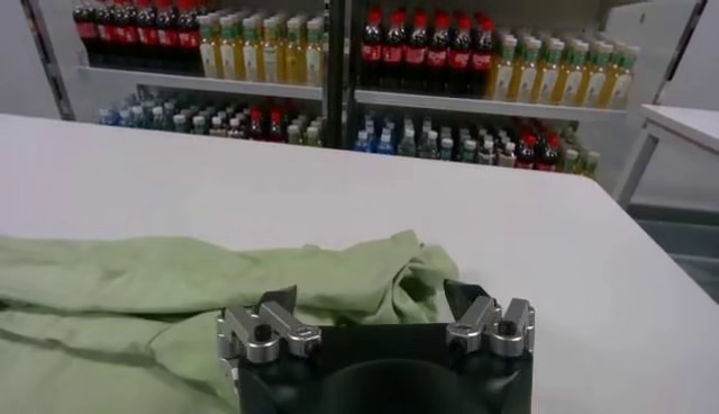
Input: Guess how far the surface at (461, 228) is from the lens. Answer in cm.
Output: 42.5
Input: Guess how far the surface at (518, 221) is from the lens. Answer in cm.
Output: 44.8
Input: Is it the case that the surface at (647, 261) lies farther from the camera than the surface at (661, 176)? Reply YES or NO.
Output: NO
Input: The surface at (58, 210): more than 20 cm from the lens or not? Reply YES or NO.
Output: YES
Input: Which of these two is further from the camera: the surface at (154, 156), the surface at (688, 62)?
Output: surface at (688, 62)
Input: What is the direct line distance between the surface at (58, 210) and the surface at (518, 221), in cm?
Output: 51.9
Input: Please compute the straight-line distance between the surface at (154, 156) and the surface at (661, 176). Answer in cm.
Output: 241.6
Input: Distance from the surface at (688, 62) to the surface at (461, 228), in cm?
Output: 193.5
